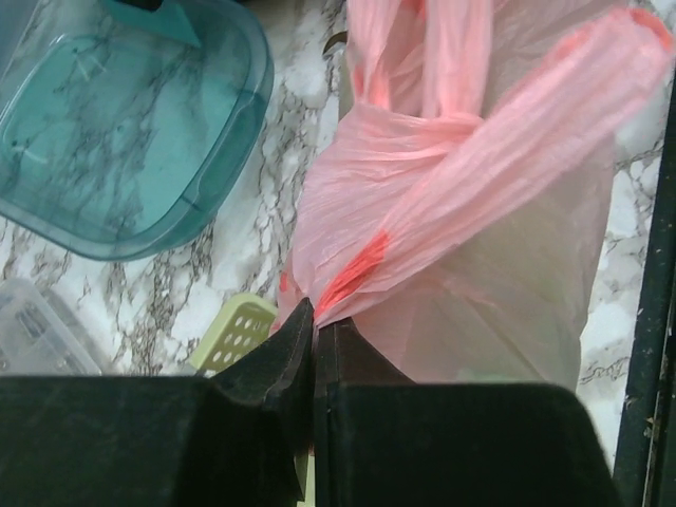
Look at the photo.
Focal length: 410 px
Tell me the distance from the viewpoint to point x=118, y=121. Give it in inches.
17.6 in
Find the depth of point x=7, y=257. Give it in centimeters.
43.2 cm
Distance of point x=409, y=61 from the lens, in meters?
0.158 m
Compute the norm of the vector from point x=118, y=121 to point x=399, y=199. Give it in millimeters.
431 mm
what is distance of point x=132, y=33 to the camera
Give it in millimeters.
473 mm
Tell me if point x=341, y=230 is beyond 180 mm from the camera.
No
